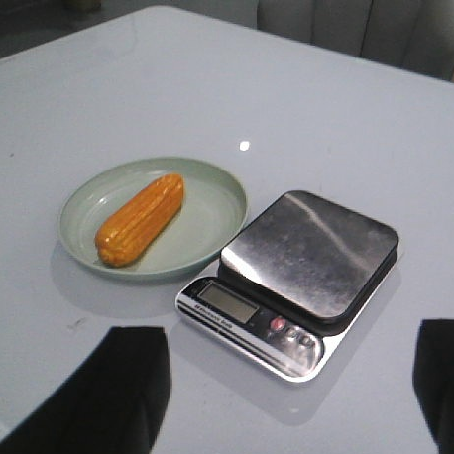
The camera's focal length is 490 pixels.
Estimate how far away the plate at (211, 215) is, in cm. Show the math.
Real size ≈ 19.3 cm
Opposite edges: (59, 229), (247, 207)
Size in pixels = sqrt((247 - 59)^2 + (229 - 207)^2) = 189 px
Depth = focal length * real size / size in pixels = 490 * 19.3 / 189 = 50.0 cm
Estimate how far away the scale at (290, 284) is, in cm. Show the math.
Real size ≈ 13.9 cm
Opposite edges: (235, 238), (355, 319)
Size in pixels = sqrt((355 - 235)^2 + (319 - 238)^2) = 145 px
Depth = focal length * real size / size in pixels = 490 * 13.9 / 145 = 47.0 cm
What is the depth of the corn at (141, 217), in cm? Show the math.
Real size ≈ 4.5 cm
Opposite edges: (126, 203), (158, 234)
Size in pixels = sqrt((158 - 126)^2 + (234 - 203)^2) = 45 px
Depth = focal length * real size / size in pixels = 490 * 4.5 / 45 = 49.0 cm
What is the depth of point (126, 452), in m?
0.078
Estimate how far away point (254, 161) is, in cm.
64.9
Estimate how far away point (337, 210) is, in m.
0.508
